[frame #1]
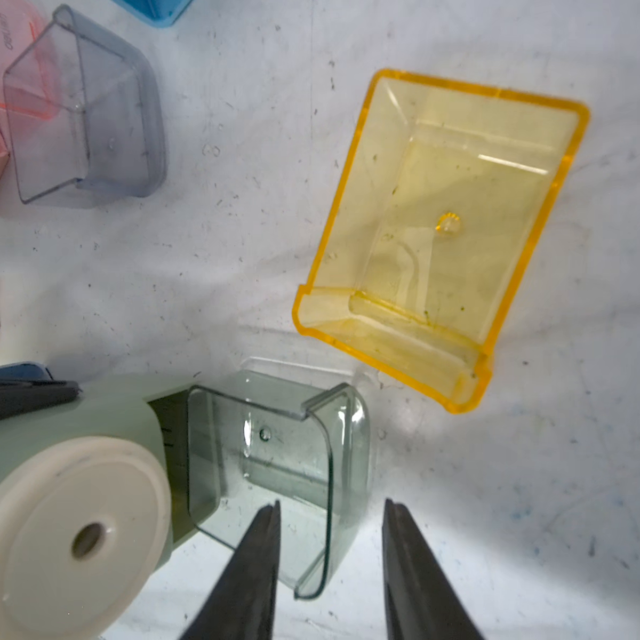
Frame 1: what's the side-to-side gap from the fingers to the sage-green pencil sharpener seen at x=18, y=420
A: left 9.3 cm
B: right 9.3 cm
A
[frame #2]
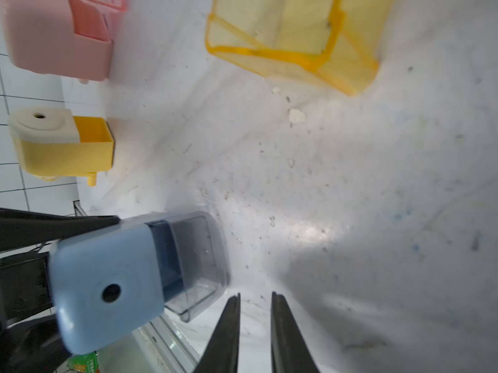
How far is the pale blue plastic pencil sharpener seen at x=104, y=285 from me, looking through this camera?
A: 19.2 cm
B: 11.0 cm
B
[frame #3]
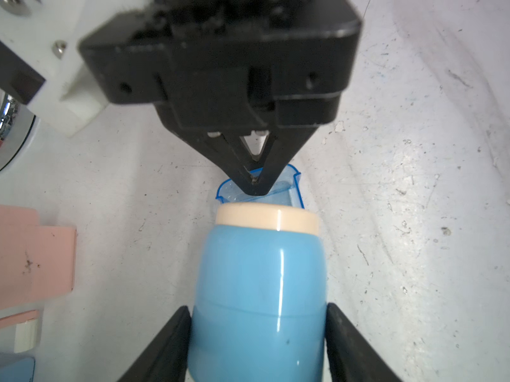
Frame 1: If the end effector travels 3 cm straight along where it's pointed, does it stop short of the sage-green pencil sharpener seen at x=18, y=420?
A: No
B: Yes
A
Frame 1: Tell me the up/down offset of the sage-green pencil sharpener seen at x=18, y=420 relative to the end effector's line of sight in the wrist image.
Up 1.6 cm
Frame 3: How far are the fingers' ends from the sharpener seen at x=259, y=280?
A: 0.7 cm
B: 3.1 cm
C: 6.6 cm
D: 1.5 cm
B
